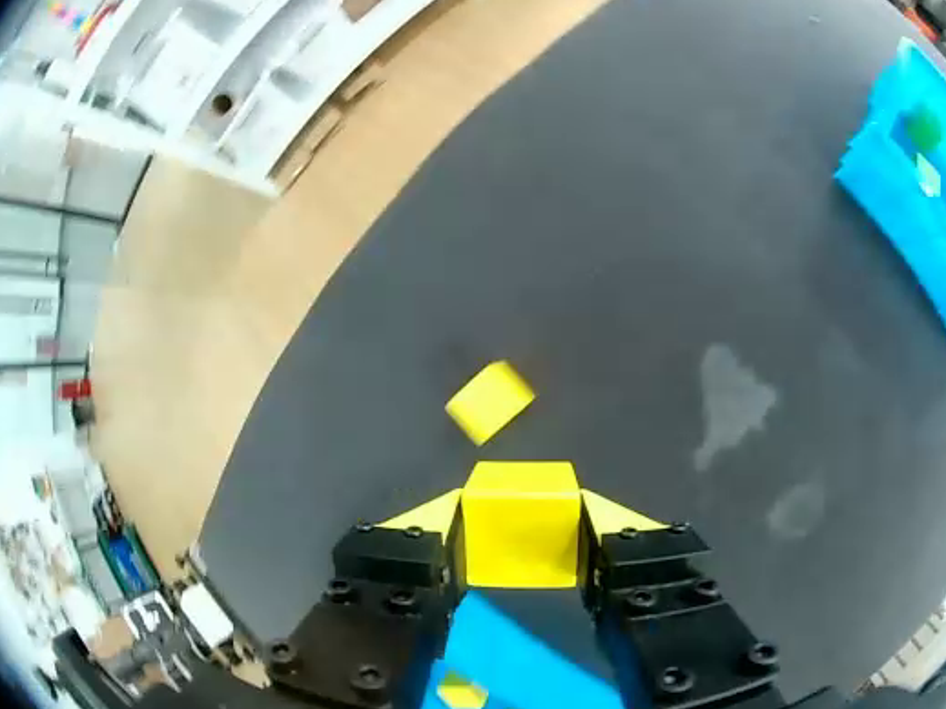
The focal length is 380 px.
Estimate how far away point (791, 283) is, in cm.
19.7
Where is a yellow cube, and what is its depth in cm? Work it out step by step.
Position in the image: (496, 396)
Endpoints: (471, 379), (508, 422)
Size in pixels = sqrt((508 - 471)^2 + (422 - 379)^2) = 57 px
Actual size: about 3.1 cm
Distance from the camera = focal length * actual size / size in pixels = 380 * 3.1 / 57 = 20.7 cm
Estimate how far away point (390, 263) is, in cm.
24.8
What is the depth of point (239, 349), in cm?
115.7
